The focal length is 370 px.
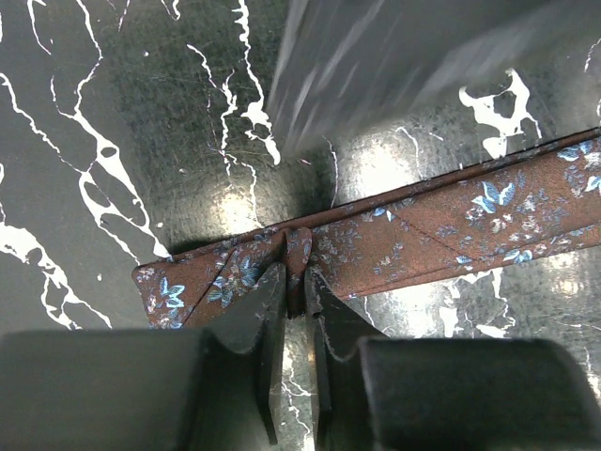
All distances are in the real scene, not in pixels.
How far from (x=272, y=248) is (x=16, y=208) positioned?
11.8 cm

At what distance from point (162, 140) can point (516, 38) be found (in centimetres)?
14.6

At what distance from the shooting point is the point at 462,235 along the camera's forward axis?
0.488 ft

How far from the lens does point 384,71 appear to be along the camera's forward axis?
0.473 ft

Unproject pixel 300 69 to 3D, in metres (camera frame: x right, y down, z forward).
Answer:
(0.000, -0.064, 0.146)

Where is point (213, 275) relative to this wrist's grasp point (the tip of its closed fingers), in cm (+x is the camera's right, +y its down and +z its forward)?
(-3.6, 0.1, 0.7)

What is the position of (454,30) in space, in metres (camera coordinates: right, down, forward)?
(0.059, -0.077, 0.140)

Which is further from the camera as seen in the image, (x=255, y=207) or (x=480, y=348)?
(x=255, y=207)

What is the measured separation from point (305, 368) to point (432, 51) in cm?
14.6

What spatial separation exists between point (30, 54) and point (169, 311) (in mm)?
122

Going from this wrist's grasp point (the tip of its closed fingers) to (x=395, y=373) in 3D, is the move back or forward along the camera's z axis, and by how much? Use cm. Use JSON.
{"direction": "back", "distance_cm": 10.8}

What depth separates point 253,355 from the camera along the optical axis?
0.07 m

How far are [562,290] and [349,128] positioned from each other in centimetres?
11.5

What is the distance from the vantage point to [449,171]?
15.0 centimetres

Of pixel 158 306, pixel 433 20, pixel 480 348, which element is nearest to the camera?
pixel 480 348

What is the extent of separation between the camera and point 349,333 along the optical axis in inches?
3.25

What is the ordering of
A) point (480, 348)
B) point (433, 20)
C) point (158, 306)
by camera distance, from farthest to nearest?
1. point (158, 306)
2. point (433, 20)
3. point (480, 348)

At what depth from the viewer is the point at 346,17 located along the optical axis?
0.14 m

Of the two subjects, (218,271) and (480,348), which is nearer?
(480,348)

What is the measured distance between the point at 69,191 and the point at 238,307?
0.11 meters

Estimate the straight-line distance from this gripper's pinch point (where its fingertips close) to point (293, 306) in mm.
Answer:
13

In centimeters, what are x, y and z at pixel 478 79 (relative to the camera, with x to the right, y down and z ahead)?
(6.9, -5.9, 14.2)

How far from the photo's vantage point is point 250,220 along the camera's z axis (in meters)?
0.16

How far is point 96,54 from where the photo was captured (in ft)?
0.49

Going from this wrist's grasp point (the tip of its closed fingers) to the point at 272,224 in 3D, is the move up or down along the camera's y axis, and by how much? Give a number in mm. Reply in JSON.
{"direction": "up", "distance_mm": 21}

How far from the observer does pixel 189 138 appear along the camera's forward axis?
0.502 feet

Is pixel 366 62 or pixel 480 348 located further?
pixel 366 62
